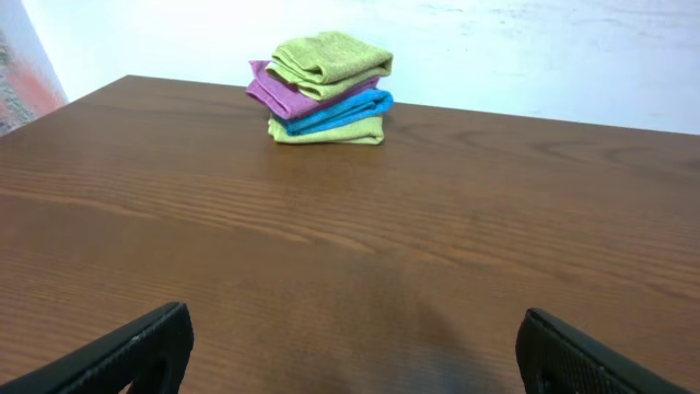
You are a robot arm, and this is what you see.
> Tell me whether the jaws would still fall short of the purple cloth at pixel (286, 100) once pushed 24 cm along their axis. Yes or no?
Yes
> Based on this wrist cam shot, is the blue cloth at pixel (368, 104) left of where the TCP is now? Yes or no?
No
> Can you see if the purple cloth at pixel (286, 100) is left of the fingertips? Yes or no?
Yes
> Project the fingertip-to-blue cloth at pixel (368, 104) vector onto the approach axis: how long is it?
41.6 cm
